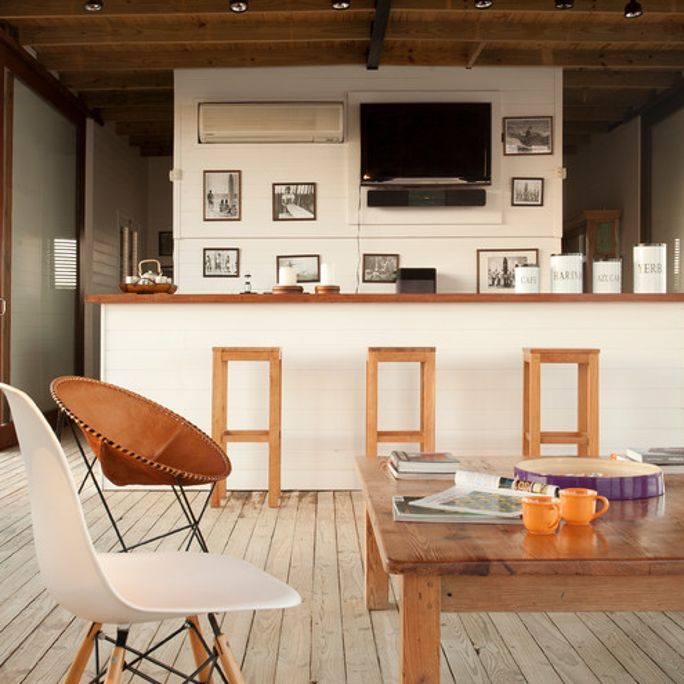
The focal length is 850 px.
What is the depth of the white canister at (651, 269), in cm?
451.6
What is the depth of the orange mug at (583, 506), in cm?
176.4
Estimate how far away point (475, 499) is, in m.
1.888
